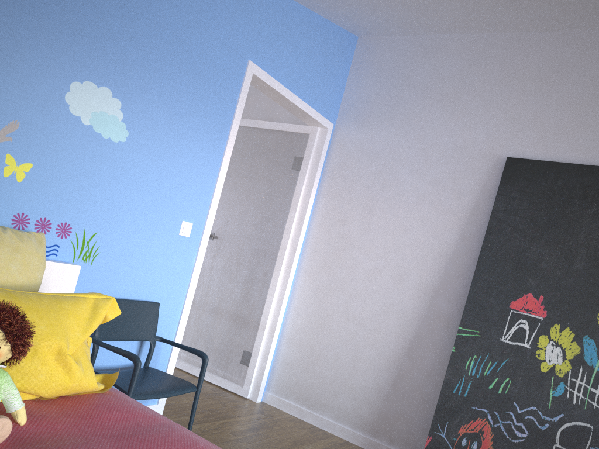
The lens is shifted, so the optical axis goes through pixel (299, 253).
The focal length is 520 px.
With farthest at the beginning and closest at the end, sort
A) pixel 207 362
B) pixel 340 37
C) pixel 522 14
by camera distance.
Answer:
pixel 340 37 → pixel 522 14 → pixel 207 362

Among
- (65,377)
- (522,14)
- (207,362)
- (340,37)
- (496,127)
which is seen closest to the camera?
(65,377)

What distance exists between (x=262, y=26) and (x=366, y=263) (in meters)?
1.65

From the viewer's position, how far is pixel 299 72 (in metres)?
3.41

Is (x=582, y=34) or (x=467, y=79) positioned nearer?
(x=582, y=34)

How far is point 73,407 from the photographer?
1.58 m

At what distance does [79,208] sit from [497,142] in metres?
2.45

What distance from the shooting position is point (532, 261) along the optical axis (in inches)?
116

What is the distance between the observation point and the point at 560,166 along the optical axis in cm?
299

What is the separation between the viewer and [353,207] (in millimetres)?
3704

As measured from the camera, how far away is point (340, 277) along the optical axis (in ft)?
12.0

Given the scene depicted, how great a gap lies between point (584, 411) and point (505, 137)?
1639 millimetres

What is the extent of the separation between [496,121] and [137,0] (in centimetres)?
220

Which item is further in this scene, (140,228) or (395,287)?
(395,287)

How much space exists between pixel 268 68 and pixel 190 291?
1.43 m

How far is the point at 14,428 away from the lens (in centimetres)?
133

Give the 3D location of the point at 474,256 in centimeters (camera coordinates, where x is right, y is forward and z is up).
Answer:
(108, 320, -2)

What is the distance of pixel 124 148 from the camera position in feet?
8.02

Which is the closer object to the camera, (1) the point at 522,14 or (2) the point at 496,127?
(1) the point at 522,14

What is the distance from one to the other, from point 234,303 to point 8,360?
263cm

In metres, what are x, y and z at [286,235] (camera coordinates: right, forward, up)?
(-0.09, 3.82, 0.13)

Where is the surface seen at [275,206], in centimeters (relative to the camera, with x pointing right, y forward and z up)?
(-18, 392, 35)

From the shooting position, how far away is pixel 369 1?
305cm
